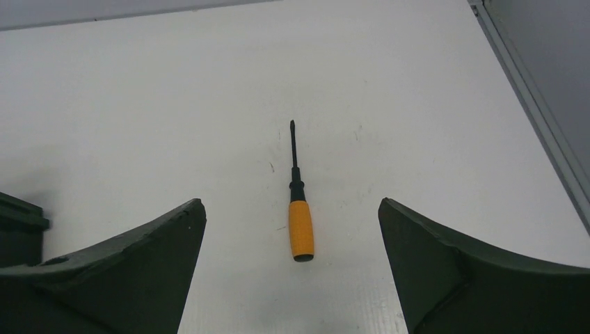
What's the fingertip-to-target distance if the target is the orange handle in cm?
13.6

